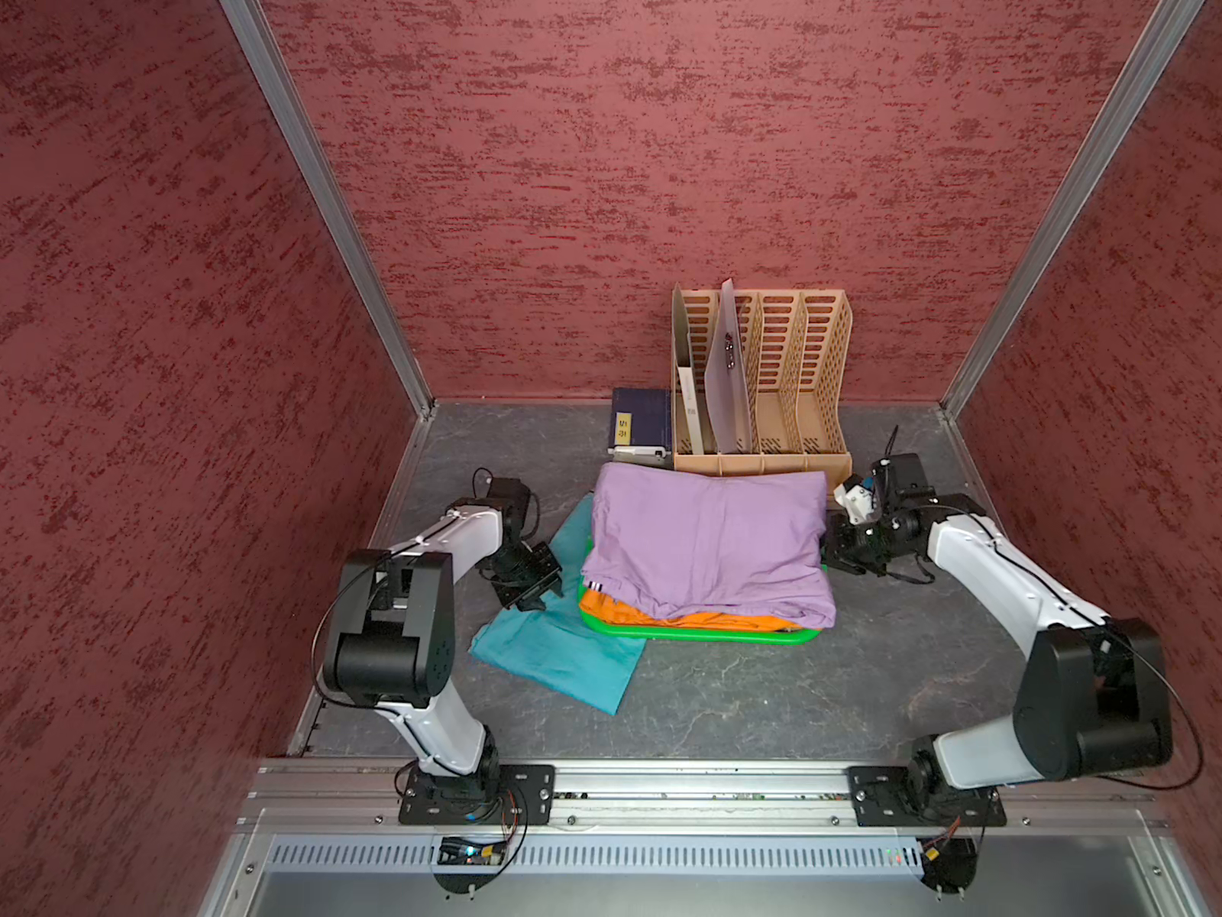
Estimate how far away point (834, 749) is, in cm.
80.1
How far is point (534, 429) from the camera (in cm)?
118.9
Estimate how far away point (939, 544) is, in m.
0.61
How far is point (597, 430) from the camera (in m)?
1.18
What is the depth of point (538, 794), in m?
0.75
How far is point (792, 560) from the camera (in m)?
0.83
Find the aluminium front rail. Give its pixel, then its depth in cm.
(1085, 839), 77.5 cm
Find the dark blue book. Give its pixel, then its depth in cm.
(639, 416), 120.1 cm
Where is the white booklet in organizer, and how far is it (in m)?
(690, 407), 0.924 m
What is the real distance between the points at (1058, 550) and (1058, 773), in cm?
62.0
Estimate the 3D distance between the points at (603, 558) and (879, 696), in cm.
47.4
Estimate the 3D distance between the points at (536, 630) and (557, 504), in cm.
25.2
